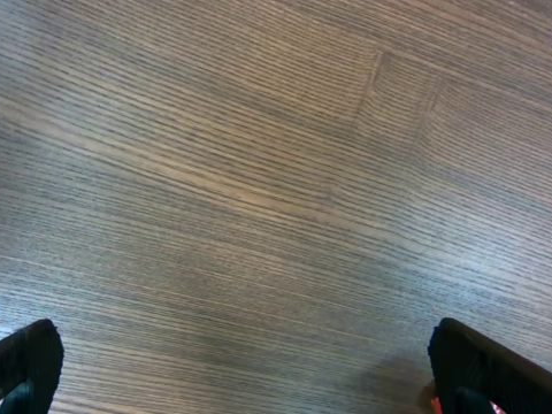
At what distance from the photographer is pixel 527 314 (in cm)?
23.8

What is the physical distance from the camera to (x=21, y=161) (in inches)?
6.45

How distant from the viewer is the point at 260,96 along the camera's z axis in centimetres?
18.5

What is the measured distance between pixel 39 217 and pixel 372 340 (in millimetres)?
187

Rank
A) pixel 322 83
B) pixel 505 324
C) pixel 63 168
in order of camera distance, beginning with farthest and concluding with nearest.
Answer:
pixel 505 324, pixel 322 83, pixel 63 168

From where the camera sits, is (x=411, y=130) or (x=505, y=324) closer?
(x=411, y=130)

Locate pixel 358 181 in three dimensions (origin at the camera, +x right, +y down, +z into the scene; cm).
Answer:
(4.3, -1.4, 20.2)

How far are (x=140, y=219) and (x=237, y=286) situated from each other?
6.0cm

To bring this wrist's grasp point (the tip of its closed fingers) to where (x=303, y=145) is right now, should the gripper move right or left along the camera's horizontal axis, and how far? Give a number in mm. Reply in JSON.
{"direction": "right", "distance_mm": 21}

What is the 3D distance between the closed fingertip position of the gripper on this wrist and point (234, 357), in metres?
0.115

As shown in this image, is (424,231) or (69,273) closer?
(69,273)

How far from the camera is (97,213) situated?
0.571ft

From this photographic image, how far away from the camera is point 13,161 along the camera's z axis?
16.3 centimetres

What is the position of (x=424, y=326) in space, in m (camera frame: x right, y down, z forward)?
(0.086, 0.069, 0.223)

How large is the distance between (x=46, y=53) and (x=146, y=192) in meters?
0.077

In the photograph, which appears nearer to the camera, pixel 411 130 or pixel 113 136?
pixel 113 136

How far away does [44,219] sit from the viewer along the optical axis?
16.9cm

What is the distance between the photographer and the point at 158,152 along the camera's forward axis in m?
0.177

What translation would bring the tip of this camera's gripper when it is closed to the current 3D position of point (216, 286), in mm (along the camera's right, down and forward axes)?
(-23, 8, 97)

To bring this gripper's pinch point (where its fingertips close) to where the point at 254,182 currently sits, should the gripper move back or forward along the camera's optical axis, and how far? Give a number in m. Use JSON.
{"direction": "forward", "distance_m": 0.095}

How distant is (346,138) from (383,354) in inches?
4.93

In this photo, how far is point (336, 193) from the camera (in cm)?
20.0

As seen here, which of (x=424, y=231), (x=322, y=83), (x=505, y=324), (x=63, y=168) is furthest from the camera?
(x=505, y=324)

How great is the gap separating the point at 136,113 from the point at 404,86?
13.8 centimetres

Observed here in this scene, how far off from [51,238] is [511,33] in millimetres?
262

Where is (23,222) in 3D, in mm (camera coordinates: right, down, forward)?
(-119, 7, 167)

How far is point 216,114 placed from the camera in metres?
0.181
